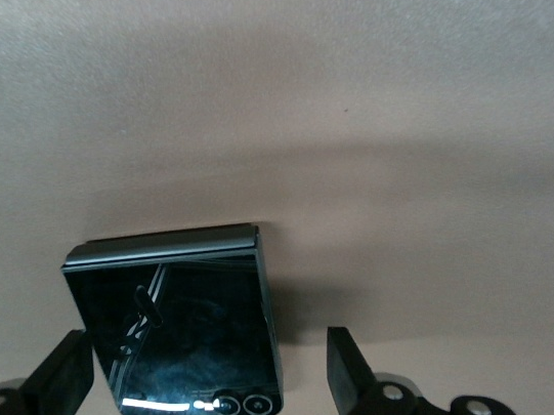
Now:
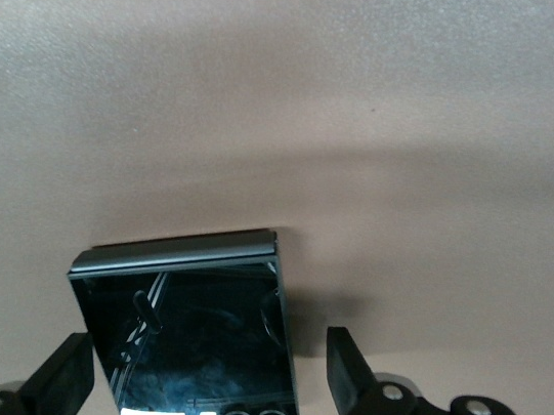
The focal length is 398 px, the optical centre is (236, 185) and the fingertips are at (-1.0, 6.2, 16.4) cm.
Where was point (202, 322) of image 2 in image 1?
[189, 312]
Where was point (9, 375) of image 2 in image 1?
[11, 364]
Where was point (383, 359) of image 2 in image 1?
[370, 348]
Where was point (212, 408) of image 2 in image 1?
[201, 394]
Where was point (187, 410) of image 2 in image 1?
[178, 396]
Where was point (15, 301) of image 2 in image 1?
[15, 294]
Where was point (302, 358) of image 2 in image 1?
[286, 345]
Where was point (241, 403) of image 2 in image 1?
[228, 388]
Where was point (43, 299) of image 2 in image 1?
[41, 292]
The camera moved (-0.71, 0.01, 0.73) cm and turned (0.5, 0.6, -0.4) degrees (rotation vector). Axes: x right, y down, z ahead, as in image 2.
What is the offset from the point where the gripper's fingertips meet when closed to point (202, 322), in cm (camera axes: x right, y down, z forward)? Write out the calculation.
Match in image 1: (189, 312)
Lens distortion: small, but the point shifts too little to triangulate reliably
Depth: about 13.3 cm
Right of the camera = (x - centre x) * depth / focal length = (202 - 236) * 13.3 / 398 = -1.1 cm
Down from the camera = (y - centre y) * depth / focal length = (322 - 185) * 13.3 / 398 = 4.6 cm
From the fingertips = (right, down, depth) - fingertips = (-1.1, 4.6, 13.3) - (-1.0, 6.2, 16.4) = (-0.1, -1.6, -3.1) cm
Between the fingers? no
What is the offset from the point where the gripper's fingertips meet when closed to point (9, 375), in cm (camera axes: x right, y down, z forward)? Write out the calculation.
Match in image 1: (11, 364)
Lens distortion: small
Without the rotation = (11, 364) rotated by (-0.5, -0.6, 0.4) degrees = (3, 368)
Disparity in y = 368 - 375 = -7 px, too small to triangulate
Depth: about 16.4 cm
Right of the camera: about -9.5 cm
Down from the camera: about 7.9 cm
From the fingertips = (right, down, depth) - fingertips = (-9.5, 7.9, 16.4) - (-1.0, 6.2, 16.4) = (-8.5, 1.7, 0.0) cm
Between the fingers? no
